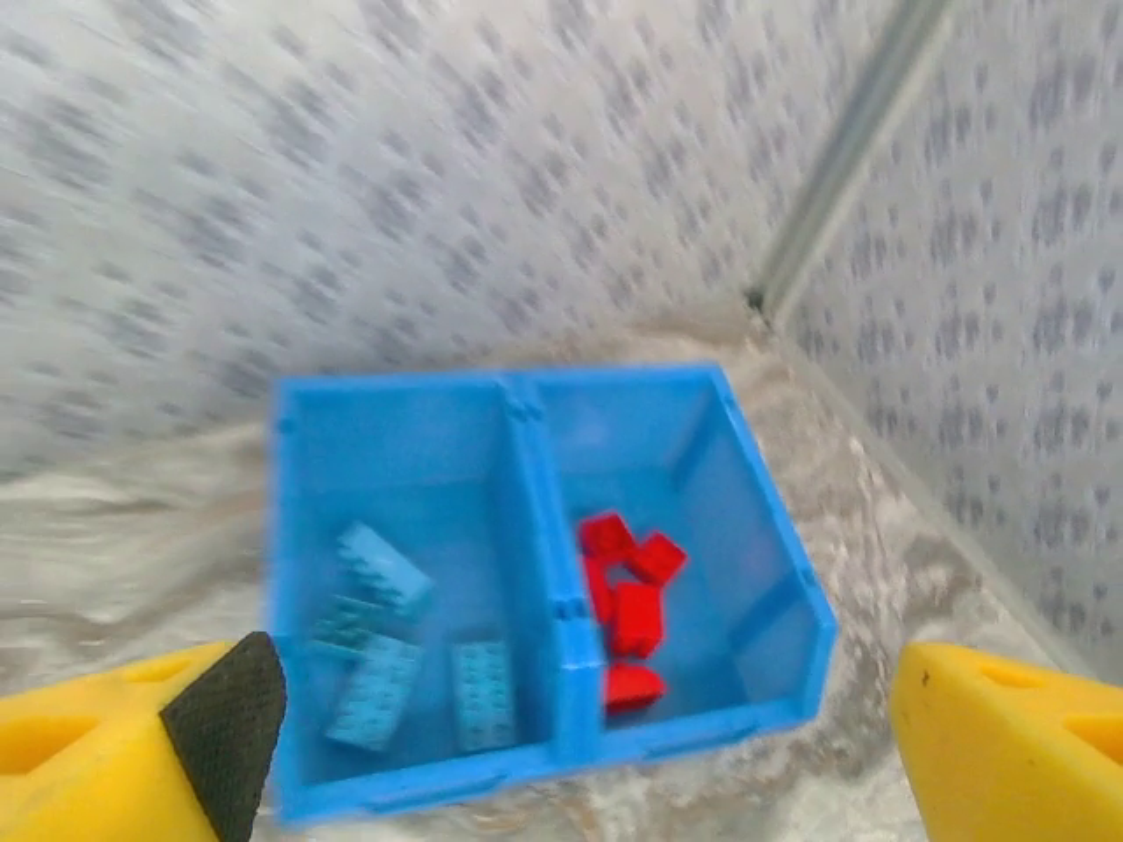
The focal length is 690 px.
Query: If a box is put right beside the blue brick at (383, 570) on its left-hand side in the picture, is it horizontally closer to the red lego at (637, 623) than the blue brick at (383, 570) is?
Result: no
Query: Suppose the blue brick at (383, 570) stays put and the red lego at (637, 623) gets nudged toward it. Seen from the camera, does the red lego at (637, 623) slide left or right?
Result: left
